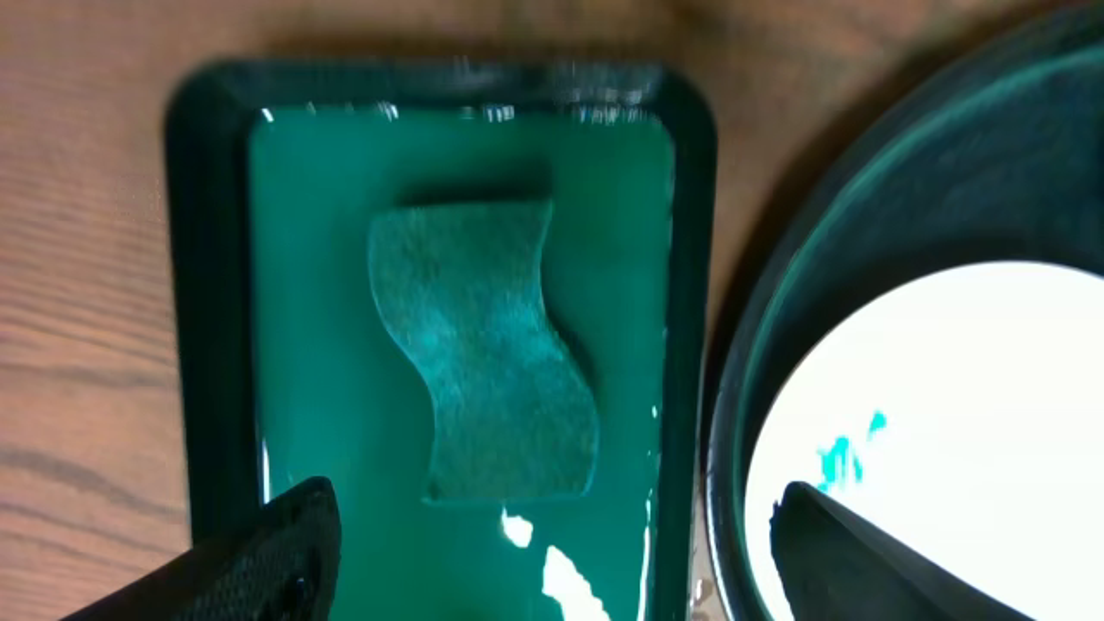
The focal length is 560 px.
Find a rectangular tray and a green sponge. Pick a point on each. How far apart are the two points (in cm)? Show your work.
Rectangular tray: pixel (216, 311), depth ≈ 22.0 cm
Green sponge: pixel (487, 352), depth ≈ 21.3 cm
Difference across the image ≈ 10.9 cm
Depth difference = 22.0 - 21.3 = 0.7 cm
Distance = √(difference across the image² + depth difference²) = √(10.9² + 0.7²) = 10.9 cm
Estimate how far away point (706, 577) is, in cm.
24.3
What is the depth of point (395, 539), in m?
0.25
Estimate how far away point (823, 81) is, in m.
0.23
